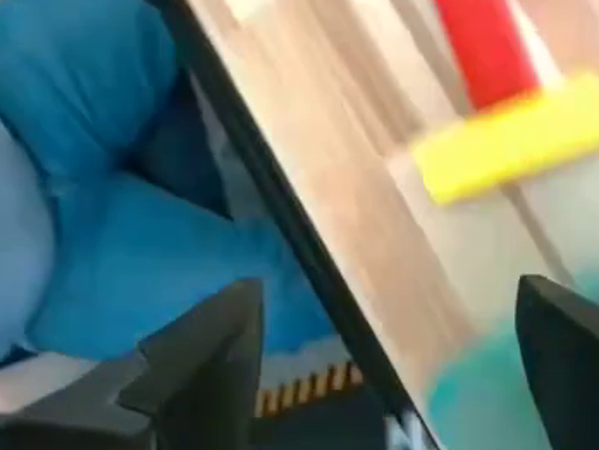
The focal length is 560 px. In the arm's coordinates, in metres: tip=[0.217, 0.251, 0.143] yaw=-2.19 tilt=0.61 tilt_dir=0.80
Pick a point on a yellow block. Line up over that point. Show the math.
Yellow block: at (539, 131)
Spot straight below the gripper: (564, 174)
Gap right in the picture ≈ -0.007 m
Gap up in the picture ≈ 0.017 m
Picture right, in the arm's axes = (cos(yaw), sin(yaw)) = (cos(-2.19), sin(-2.19)) = (-0.580, -0.814)
Picture up, in the arm's axes = (-sin(yaw), cos(yaw)) = (0.814, -0.580)
Move = gap right × picture right + gap up × picture up = -0.007 × (-0.580, -0.814) + 0.017 × (0.814, -0.580) = (0.018, -0.004) m
Target = tip + move = (0.217, 0.251) + (0.018, -0.004) = (0.235, 0.247) m
Distance to move = √(0.018² + (-0.004)²) = 0.018 m
Lined up already (within 0.02 m)? 0.018 < 0.02, so yes
